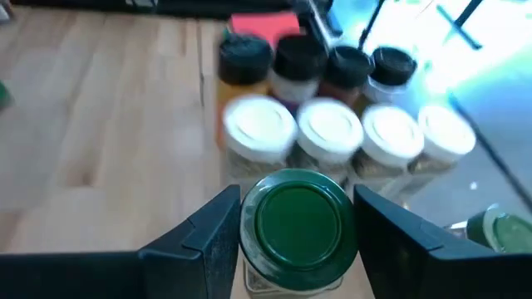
### If the box drawn around the white-lidded spice jar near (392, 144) is expanded until it covers the pale lid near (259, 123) too, which vertical edge of the box stays where it was, the left or right one?
Right.

### Reading the scene right to left like a line of text, which comes first, the white-lidded spice jar or the pale lid?
The white-lidded spice jar.

